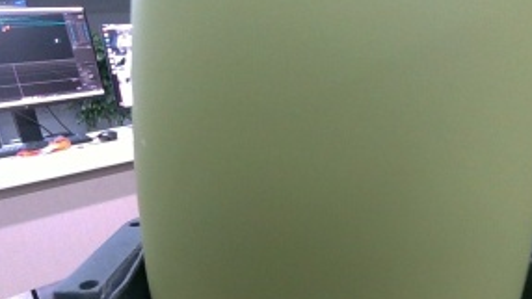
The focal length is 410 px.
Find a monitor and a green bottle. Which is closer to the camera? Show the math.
Monitor: at (116, 32), depth ≈ 160.1 cm
Green bottle: at (345, 99), depth ≈ 4.4 cm
Compare the depths: 4.4 < 160.1
Closer: green bottle
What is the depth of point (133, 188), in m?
1.45
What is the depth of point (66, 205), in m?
1.33
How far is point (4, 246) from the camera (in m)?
1.26
